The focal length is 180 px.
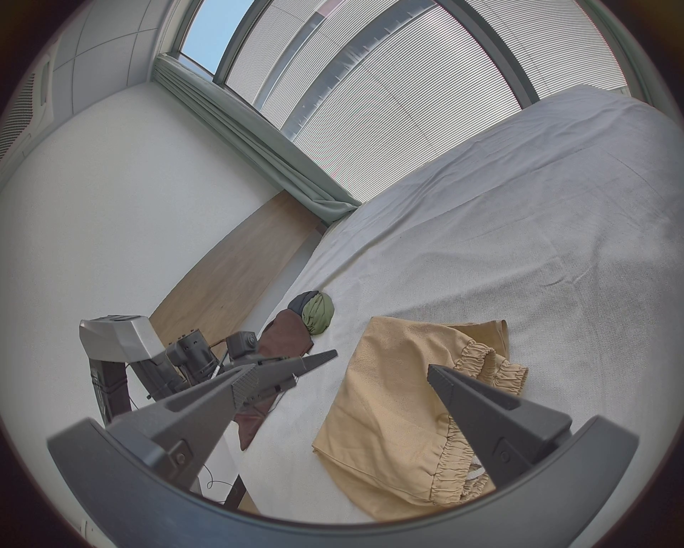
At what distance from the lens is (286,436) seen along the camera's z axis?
293mm

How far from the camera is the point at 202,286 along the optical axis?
0.810 meters

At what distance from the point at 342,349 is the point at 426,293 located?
208mm

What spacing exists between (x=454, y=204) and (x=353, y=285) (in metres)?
0.361

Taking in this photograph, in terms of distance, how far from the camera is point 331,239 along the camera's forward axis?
1133 millimetres

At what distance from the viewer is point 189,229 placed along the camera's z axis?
85.4 centimetres

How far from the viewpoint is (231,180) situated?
43.42 inches

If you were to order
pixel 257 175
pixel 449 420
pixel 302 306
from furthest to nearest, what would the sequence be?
pixel 257 175 > pixel 302 306 > pixel 449 420

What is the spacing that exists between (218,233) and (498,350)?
125.4 cm

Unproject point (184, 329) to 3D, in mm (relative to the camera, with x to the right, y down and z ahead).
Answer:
(-739, 260, 689)

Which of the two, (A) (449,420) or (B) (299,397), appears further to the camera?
(B) (299,397)

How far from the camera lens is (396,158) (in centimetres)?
102.4

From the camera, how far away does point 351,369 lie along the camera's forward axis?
0.877ft

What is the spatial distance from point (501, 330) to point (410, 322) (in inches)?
4.95

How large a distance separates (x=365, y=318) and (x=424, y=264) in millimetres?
172

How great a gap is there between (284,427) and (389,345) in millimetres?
304

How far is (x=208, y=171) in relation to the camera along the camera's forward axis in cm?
100.5

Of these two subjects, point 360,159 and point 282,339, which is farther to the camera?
point 360,159

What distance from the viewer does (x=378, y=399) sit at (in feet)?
0.684

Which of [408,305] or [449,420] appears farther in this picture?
[408,305]

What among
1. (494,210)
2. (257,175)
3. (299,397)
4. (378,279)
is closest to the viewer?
(494,210)

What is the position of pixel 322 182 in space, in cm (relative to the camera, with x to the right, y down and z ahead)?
(-13.2, -64.3, 121.2)

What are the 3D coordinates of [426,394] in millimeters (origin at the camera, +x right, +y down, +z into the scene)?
(99, 138, 179)
